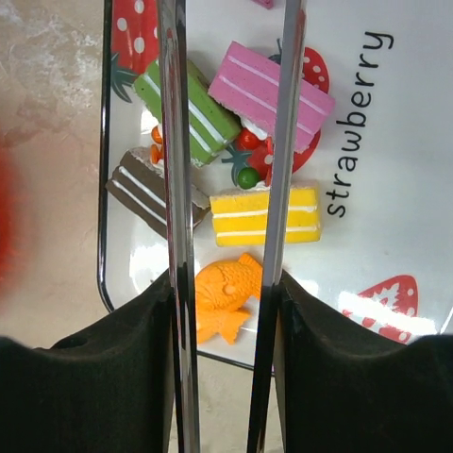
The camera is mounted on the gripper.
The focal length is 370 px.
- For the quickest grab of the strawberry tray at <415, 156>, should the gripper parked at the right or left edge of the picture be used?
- right
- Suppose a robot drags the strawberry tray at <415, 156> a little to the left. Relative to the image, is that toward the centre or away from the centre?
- toward the centre
